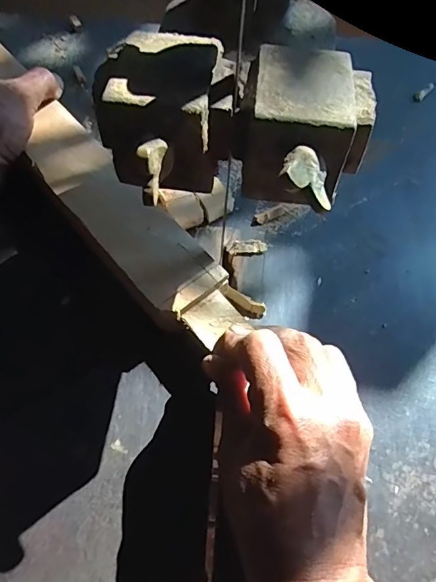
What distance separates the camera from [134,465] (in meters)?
0.26

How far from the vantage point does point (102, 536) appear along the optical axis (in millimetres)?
240

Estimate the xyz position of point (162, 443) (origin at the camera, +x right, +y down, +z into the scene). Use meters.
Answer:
(-0.033, 0.090, 0.264)

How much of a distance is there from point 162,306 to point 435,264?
0.21 m

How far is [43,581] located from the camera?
0.23 metres

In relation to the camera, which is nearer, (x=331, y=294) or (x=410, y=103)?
(x=331, y=294)

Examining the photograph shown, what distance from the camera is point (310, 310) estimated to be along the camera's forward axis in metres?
0.31

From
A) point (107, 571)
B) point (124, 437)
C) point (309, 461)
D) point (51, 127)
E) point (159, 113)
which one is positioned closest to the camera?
point (159, 113)

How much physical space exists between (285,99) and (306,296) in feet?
0.55

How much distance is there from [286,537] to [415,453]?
0.381 ft

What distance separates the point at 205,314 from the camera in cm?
27.8

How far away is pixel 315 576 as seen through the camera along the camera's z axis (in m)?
0.19

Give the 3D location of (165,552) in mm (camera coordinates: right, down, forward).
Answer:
(-28, 141, 240)

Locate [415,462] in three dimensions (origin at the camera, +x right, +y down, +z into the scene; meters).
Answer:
(0.117, 0.101, 0.263)

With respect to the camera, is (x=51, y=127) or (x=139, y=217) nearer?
(x=139, y=217)

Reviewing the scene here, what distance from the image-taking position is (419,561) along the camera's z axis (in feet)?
0.79

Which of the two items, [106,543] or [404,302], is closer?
[106,543]

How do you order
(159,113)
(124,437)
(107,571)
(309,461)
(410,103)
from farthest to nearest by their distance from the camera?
(410,103) > (124,437) > (107,571) > (309,461) > (159,113)

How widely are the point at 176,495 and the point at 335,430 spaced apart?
10.6 centimetres

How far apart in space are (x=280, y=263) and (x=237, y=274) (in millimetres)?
33

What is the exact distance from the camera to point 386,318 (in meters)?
0.31

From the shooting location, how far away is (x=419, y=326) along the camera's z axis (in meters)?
0.31

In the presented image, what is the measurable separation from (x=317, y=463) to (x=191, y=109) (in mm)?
155
